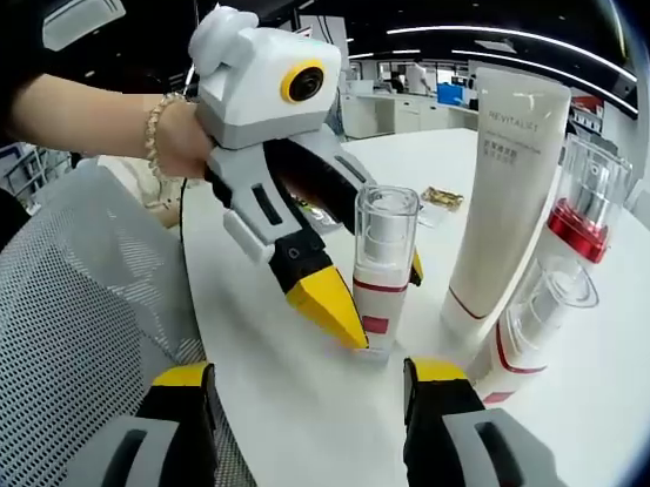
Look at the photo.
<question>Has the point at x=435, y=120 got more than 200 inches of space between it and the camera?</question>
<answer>No</answer>
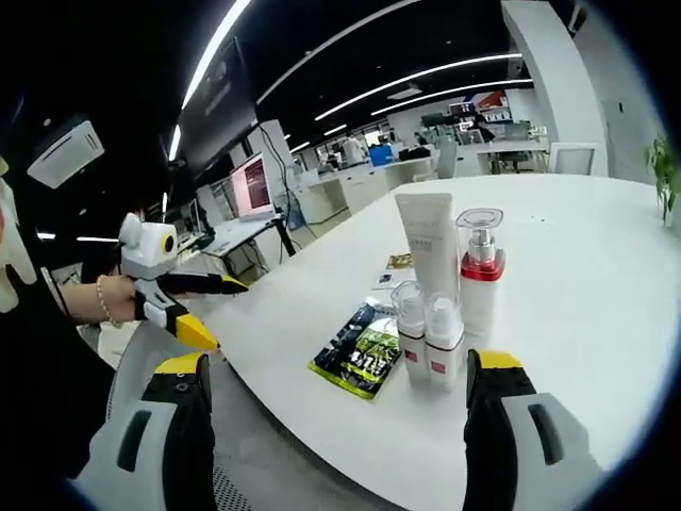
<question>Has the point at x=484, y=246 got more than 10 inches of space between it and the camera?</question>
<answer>No</answer>
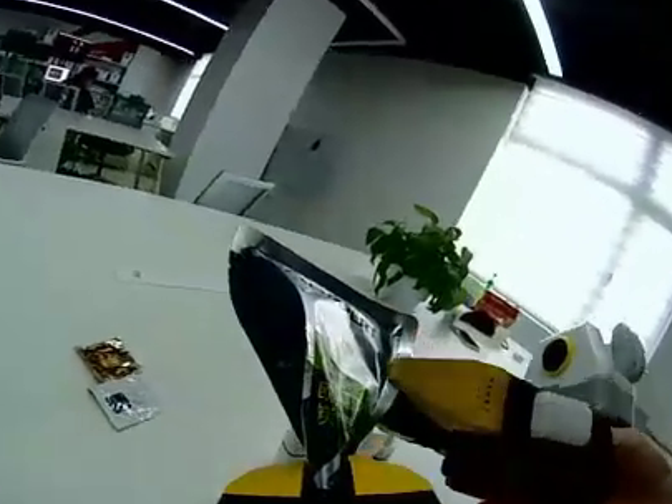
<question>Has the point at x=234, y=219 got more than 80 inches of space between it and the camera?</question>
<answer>No</answer>
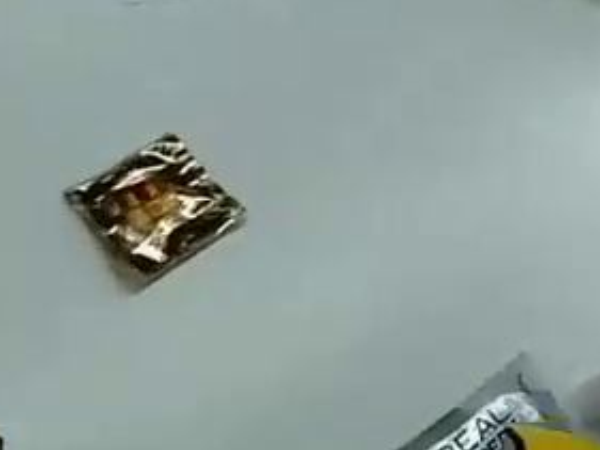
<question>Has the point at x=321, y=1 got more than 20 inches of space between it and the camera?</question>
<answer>No</answer>
